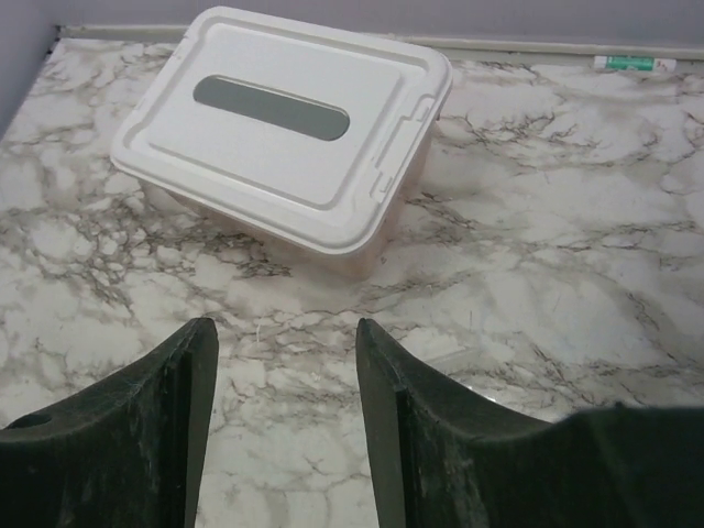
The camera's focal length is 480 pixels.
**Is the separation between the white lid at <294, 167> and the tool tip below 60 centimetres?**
yes

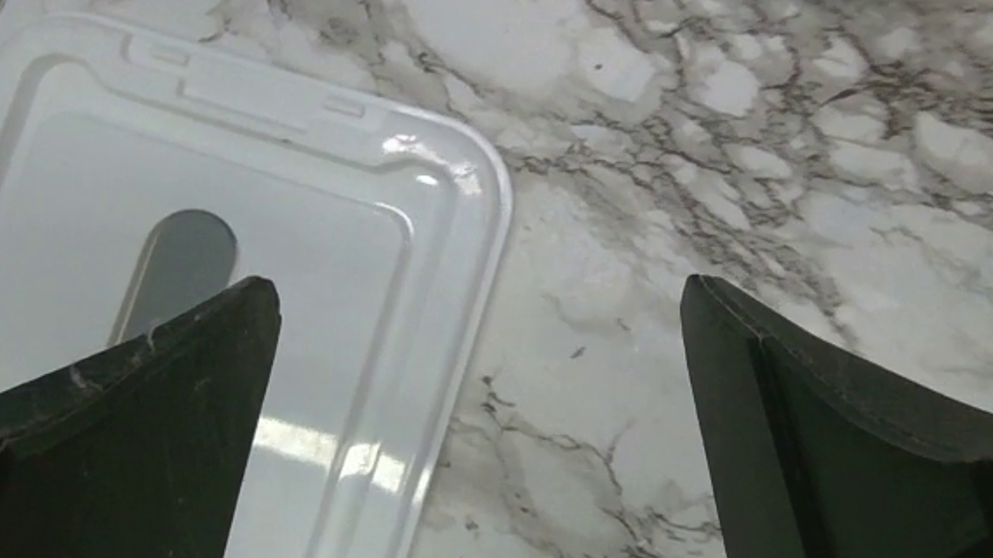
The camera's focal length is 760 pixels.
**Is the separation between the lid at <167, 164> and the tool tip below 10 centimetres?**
no

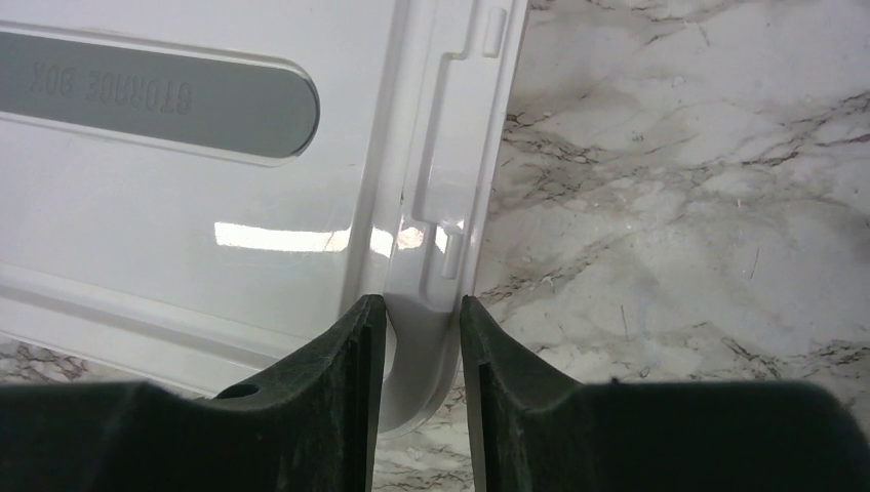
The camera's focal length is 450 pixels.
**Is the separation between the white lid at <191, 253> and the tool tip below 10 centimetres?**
yes

